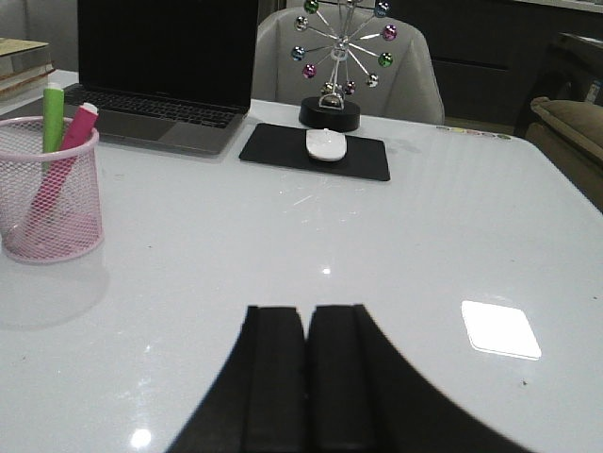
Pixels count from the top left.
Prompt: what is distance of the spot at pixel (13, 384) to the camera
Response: approx. 288 mm

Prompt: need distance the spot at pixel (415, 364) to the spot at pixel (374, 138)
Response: approx. 496 mm

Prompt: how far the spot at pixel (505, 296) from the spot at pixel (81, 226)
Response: approx. 382 mm

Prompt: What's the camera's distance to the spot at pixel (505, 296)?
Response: approx. 427 mm

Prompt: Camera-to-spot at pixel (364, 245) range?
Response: approx. 476 mm

